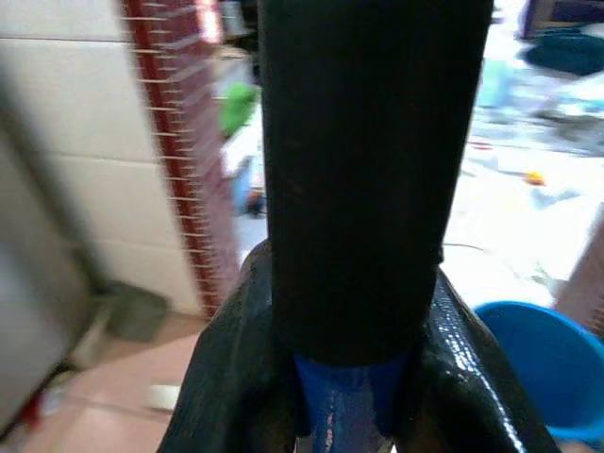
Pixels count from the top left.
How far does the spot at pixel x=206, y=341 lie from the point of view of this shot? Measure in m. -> 0.062 meters
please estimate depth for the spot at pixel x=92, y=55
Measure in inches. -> 26.1 inches
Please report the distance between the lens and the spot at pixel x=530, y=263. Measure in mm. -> 1169 millimeters
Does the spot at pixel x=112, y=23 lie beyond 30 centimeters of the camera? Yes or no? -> Yes
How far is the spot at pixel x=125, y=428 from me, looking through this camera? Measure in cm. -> 84.1 centimeters
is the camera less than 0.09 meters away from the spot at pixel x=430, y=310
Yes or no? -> Yes
